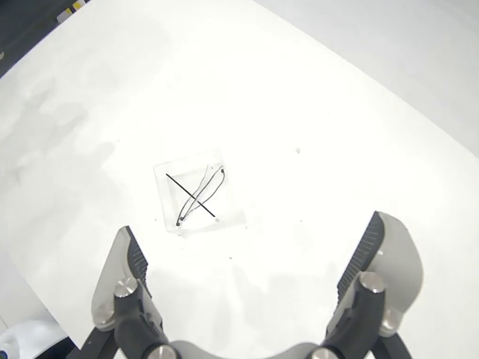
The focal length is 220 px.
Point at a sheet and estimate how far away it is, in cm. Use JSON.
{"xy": [229, 222], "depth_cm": 31.0}
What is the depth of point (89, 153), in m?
0.339
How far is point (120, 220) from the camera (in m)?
0.316
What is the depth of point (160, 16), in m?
0.394
